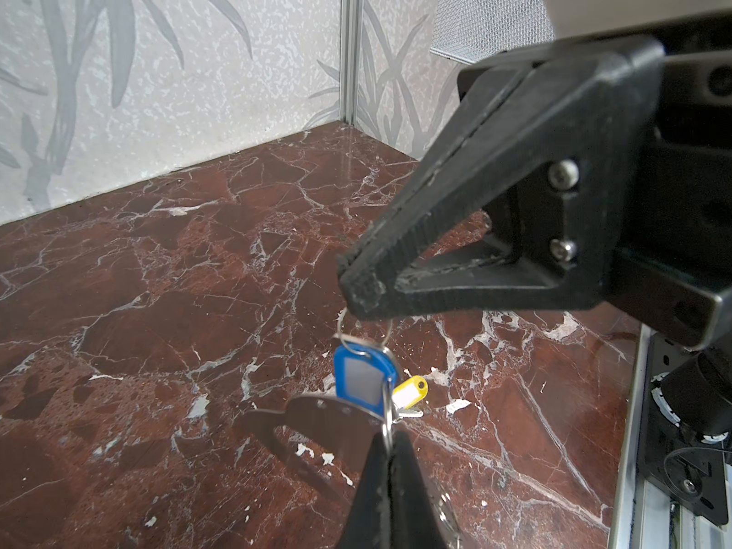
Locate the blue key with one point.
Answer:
(358, 378)

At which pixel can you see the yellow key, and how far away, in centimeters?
(411,390), 30.2 centimeters

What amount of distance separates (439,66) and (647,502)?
699mm

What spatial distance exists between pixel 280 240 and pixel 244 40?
0.374 metres

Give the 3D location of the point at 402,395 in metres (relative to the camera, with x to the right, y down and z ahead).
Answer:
(0.037, 0.111, 0.299)

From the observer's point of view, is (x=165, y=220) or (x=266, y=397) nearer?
(x=266, y=397)

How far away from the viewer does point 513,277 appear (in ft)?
0.306

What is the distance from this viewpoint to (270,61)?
2.012ft

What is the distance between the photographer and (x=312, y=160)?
61.3 cm

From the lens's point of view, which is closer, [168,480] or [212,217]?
[168,480]

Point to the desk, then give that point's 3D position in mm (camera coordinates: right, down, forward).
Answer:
(97, 284), at (-298, 11, 374)

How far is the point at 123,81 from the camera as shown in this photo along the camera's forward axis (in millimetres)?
476

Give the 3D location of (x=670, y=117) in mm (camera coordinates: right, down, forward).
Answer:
(75, -36, 69)

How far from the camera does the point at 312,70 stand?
689 mm

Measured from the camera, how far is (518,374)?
33.4 centimetres

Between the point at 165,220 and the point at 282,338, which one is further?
the point at 165,220

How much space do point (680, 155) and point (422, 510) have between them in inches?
3.67

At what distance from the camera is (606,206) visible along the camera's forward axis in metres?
0.075

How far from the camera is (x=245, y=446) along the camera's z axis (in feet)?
0.895

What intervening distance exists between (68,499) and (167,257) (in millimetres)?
243
